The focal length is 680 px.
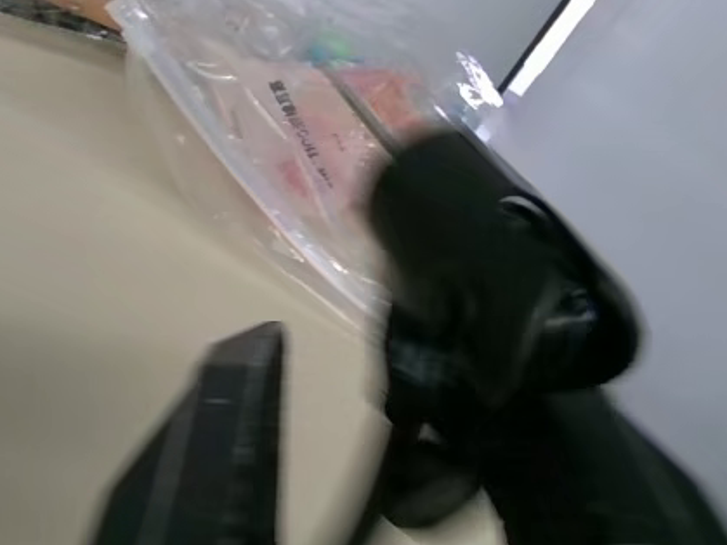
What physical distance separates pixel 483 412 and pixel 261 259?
258mm

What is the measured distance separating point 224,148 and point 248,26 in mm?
159

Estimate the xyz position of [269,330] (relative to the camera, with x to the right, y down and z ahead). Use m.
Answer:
(-0.012, 0.008, 0.087)

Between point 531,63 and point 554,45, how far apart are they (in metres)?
0.03

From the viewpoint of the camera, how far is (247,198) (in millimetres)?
324

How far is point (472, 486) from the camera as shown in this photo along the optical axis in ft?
0.26

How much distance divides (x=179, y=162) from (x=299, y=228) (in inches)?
2.58

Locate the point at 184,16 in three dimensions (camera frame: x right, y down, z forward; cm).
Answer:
(-10.8, -15.5, 40.9)

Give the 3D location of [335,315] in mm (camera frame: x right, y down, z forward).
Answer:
(-13, 20, 311)

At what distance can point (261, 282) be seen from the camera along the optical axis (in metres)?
0.31

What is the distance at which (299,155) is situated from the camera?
0.37 m

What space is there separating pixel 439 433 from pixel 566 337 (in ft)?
0.06

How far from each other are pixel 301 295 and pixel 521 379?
9.74 inches

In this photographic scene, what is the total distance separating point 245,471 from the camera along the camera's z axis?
6.3 cm

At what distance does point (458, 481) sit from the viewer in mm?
78

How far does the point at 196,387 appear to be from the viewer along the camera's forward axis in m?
0.07

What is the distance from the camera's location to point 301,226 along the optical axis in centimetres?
33.8

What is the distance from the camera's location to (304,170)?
0.37 m
